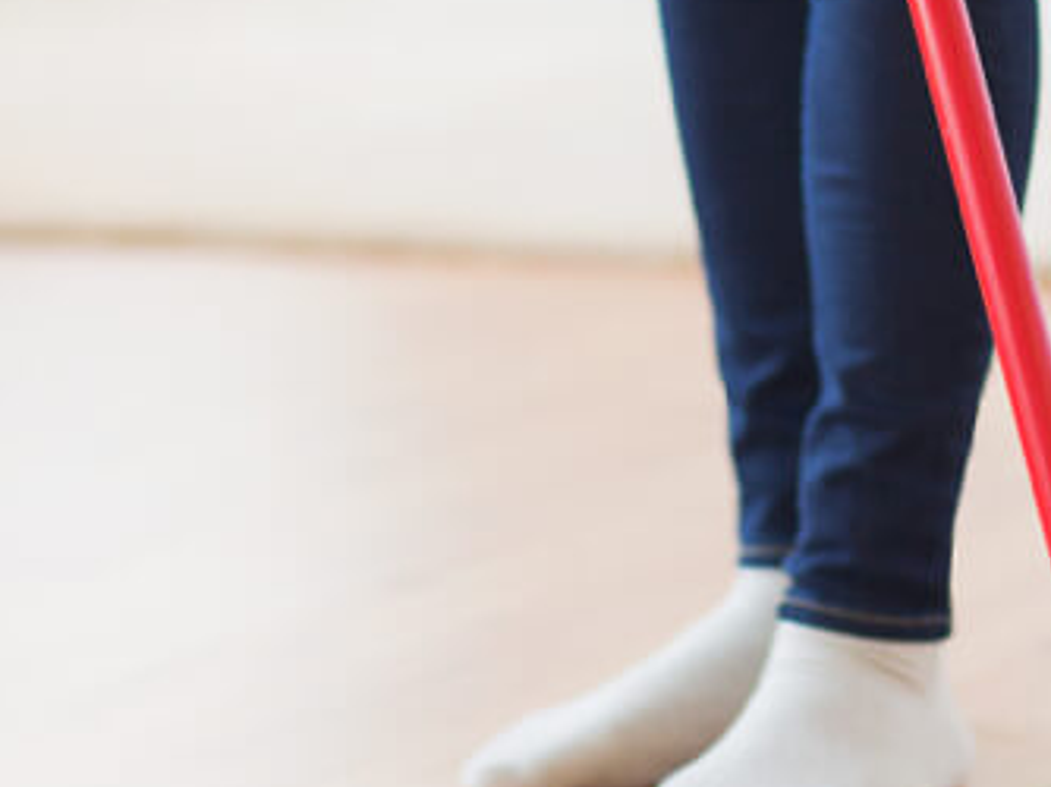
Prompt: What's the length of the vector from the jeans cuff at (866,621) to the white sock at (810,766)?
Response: approx. 0.08 m

